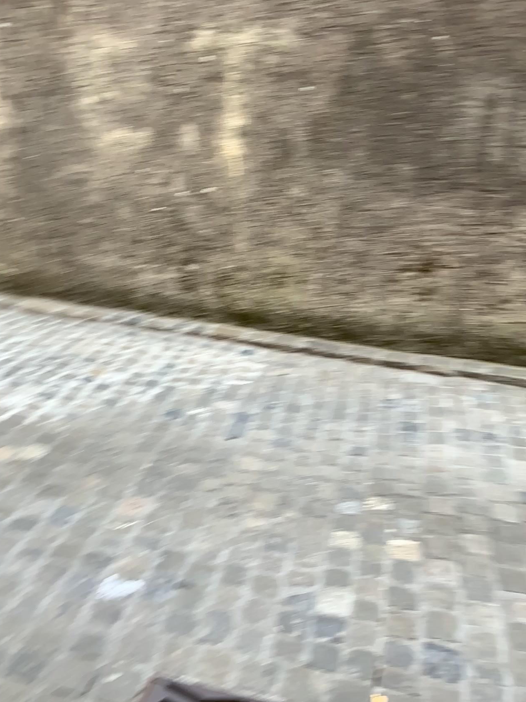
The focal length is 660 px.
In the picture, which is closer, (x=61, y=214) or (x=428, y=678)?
(x=428, y=678)

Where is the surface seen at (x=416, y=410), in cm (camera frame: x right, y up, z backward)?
(67, -26, -292)

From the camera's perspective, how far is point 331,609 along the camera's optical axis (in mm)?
1834

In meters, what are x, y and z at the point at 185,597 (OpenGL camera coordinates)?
(-0.22, -0.69, -1.87)

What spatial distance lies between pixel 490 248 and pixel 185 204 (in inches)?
65.1

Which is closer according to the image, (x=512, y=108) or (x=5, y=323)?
(x=512, y=108)

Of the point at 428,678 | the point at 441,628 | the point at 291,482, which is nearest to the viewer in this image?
the point at 428,678

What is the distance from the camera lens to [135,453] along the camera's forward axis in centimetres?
256

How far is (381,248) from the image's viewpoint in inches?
133

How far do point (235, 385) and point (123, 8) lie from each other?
84.6 inches

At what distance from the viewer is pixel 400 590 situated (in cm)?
190

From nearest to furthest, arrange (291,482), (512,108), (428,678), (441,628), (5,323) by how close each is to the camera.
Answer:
(428,678)
(441,628)
(291,482)
(512,108)
(5,323)

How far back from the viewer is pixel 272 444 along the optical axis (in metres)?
2.64

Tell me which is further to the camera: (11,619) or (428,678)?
(11,619)

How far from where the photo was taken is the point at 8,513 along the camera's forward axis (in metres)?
2.21

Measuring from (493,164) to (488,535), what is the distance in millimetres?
1791

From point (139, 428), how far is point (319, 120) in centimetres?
179

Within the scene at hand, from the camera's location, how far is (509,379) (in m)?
3.21

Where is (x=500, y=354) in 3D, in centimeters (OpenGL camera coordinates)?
(119, -2, -332)

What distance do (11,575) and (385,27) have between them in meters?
2.80

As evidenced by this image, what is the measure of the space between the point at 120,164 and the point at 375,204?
4.92 feet

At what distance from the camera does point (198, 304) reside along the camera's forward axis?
386 centimetres

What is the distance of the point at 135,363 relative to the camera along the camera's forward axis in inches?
132
